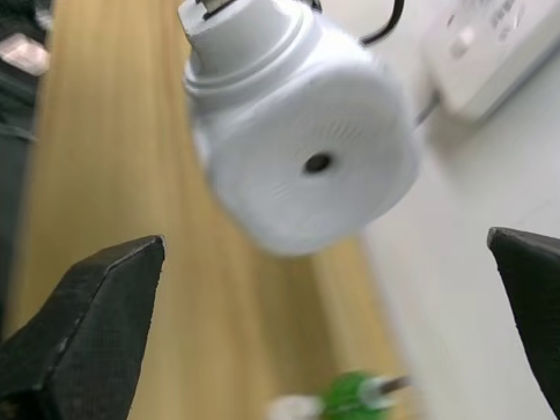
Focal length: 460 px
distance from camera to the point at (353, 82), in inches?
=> The depth is 4.0 in.
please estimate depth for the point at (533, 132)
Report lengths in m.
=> Depth: 0.288 m.
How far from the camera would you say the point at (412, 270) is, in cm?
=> The camera is 39.1 cm from the point at (412, 270).
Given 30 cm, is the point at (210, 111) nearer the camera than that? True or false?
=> True
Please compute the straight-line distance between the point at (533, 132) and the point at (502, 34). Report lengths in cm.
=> roughly 6.7 cm
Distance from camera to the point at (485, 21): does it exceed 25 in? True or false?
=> False
